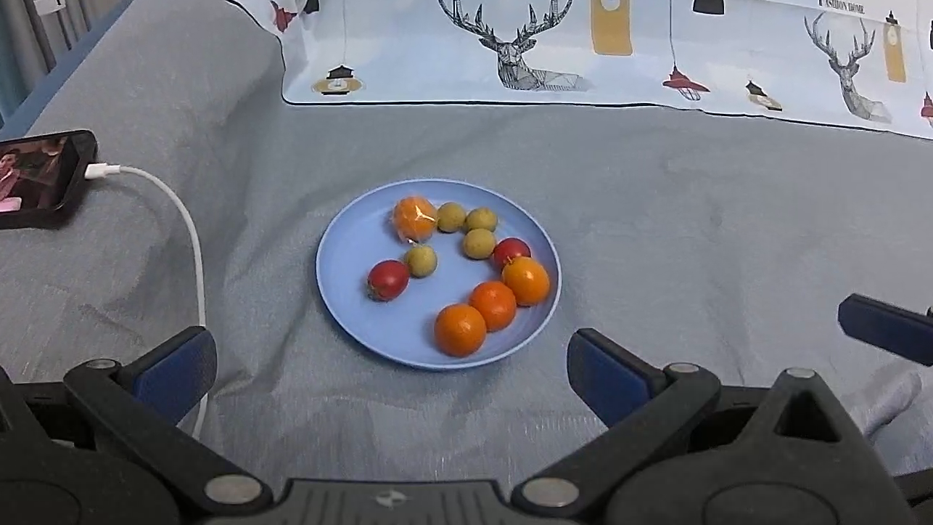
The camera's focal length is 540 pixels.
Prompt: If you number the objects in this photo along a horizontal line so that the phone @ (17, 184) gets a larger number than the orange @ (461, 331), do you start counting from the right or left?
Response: right

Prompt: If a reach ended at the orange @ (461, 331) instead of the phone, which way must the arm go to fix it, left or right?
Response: left

